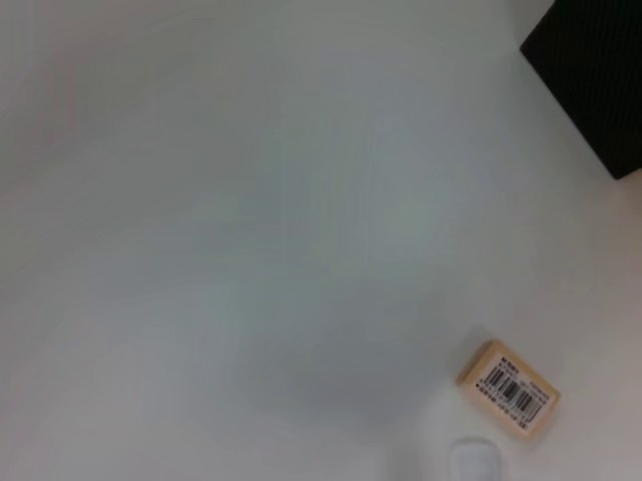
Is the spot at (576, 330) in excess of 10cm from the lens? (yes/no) yes
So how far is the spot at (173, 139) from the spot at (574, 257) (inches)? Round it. 7in
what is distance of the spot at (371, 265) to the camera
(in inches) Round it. 10in
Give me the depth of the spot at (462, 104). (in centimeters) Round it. 26cm
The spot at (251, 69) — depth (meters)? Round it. 0.25m
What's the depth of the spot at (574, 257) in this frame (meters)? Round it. 0.25m
